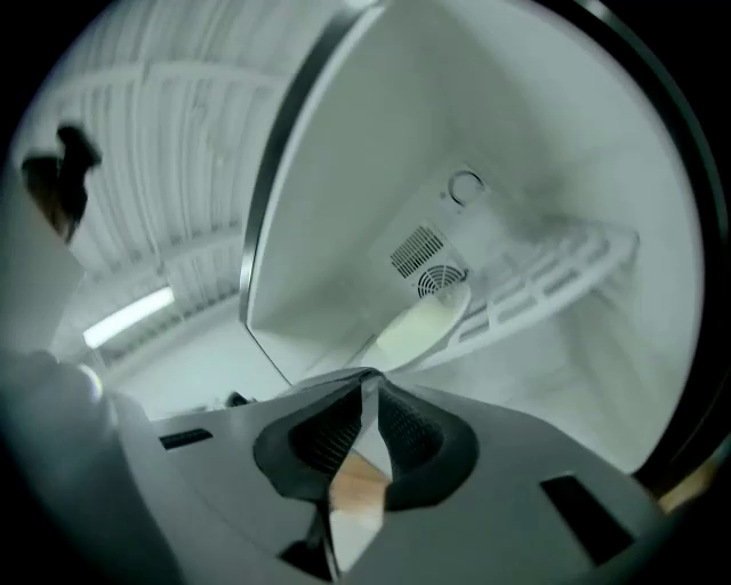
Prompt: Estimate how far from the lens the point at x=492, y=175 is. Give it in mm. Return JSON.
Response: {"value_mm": 172}

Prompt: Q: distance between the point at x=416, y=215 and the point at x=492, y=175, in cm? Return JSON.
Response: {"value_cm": 12.5}

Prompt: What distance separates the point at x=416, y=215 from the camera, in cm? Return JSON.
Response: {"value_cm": 25.1}

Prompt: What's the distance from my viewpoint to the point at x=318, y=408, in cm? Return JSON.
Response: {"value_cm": 6.5}

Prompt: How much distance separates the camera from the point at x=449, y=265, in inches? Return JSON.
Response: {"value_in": 10.2}

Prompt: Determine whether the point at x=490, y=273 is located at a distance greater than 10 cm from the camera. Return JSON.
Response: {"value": true}

